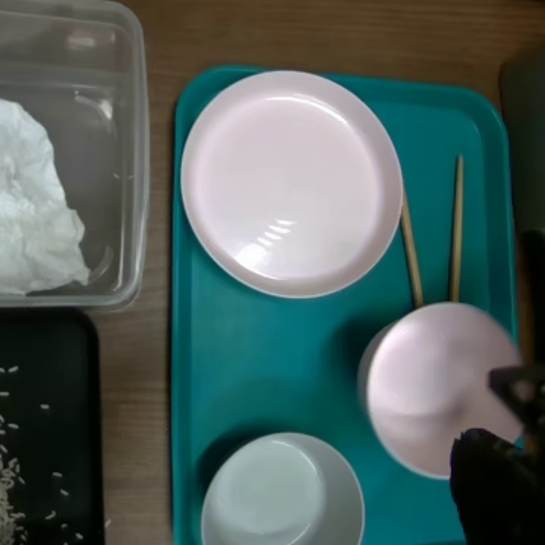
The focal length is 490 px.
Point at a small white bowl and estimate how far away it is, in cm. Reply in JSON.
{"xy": [283, 498], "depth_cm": 39.0}
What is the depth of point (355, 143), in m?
0.425
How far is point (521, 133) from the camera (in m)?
0.456
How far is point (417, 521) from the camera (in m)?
0.413
